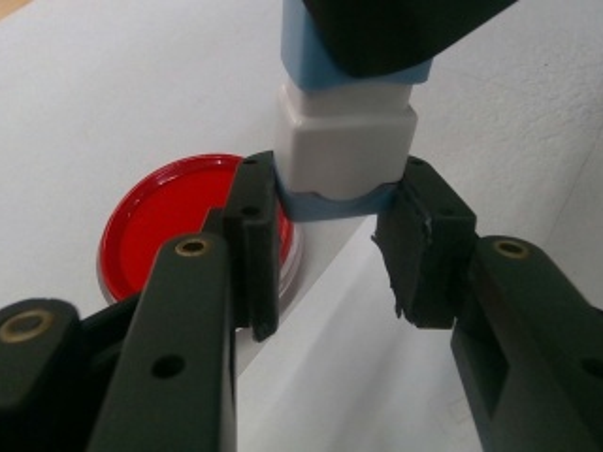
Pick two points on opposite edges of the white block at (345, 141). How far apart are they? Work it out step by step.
Real size: about 2.6 cm
Endpoints: (343, 198), (347, 87)
Size in the image = sqrt((347 - 343)^2 + (198 - 87)^2) = 111 px
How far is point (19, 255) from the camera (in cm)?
17.9
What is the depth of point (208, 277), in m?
0.069
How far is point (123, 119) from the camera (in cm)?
22.2
